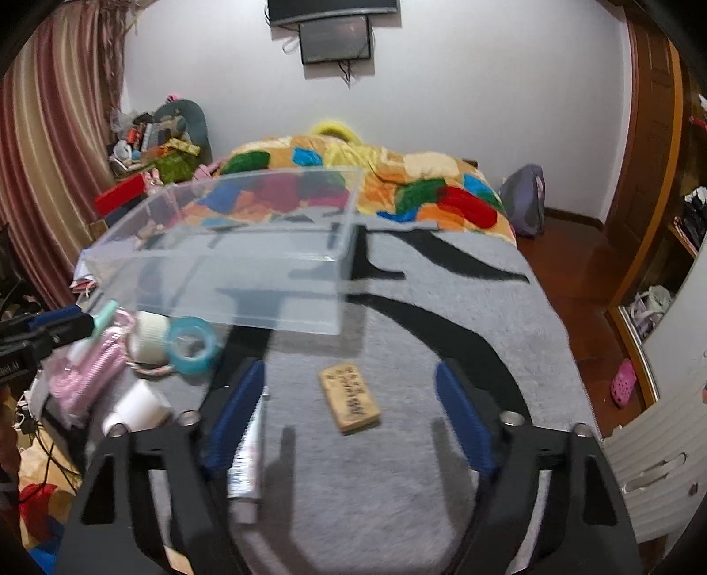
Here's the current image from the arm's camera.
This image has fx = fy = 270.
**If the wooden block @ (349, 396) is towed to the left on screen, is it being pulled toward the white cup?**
yes

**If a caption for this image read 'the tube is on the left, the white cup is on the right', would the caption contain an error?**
yes

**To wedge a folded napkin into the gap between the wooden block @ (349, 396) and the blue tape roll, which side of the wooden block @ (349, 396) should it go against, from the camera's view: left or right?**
left

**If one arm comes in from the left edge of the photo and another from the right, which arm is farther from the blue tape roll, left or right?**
right

